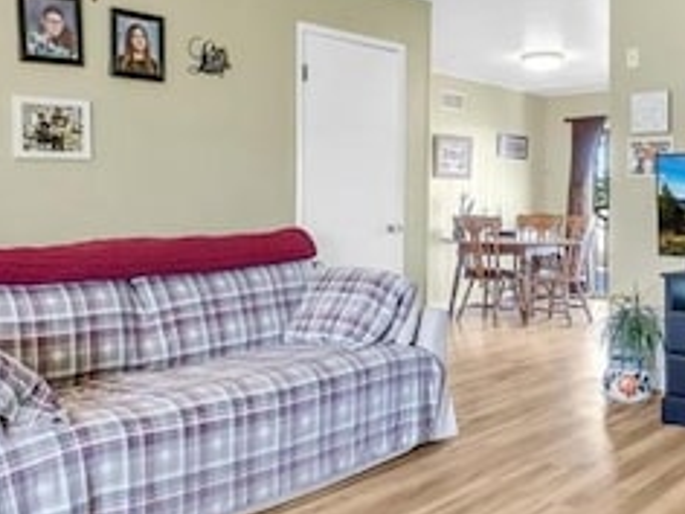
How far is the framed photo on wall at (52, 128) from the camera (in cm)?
323.6
